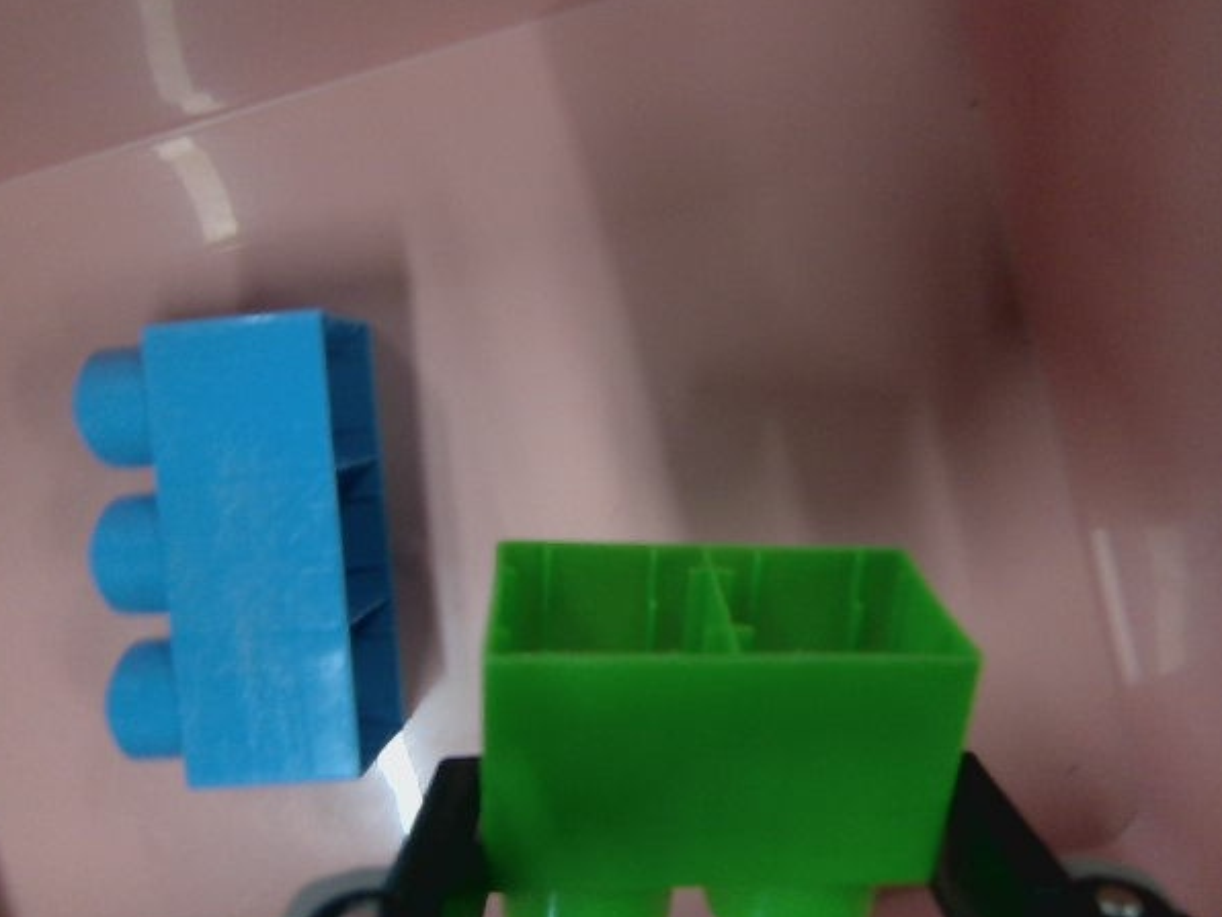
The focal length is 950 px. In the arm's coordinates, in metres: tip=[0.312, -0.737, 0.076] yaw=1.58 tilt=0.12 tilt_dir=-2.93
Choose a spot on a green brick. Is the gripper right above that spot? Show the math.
Green brick: at (722, 729)
Spot straight below the gripper: (704, 797)
Error right in the image ≈ 0.001 m
Error up in the image ≈ 0.021 m
Image right, in the arm's axes = (cos(yaw), sin(yaw)) = (cos(1.58), sin(1.58)) = (-0.009, 1.000)
Image up, in the arm's axes = (-sin(yaw), cos(yaw)) = (-1.000, -0.009)
Move = error right × image right + error up × image up = 0.001 × (-0.009, 1.000) + 0.021 × (-1.000, -0.009) = (-0.021, 0.001) m
Target = tip + move = (0.312, -0.737) + (-0.021, 0.001) = (0.291, -0.736) m
Length of the move = √((-0.021)² + 0.001²) = 0.021 m
Lined up (within 0.02 m)? 0.021 ≥ 0.02, so no
